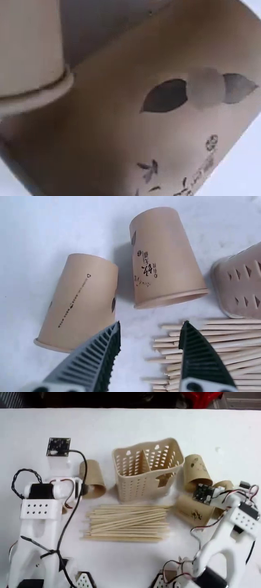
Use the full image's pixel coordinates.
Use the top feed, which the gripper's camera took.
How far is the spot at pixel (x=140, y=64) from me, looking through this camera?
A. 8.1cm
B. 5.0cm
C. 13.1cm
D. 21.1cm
C
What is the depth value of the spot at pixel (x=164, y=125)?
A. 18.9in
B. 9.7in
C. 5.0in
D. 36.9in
C
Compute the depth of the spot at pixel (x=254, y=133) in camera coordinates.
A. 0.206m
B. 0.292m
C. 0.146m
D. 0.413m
B
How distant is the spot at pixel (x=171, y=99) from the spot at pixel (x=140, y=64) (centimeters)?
1.4cm.
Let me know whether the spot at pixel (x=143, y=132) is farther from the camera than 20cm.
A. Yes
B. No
B
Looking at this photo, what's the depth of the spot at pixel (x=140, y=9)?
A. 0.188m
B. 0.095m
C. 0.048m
A
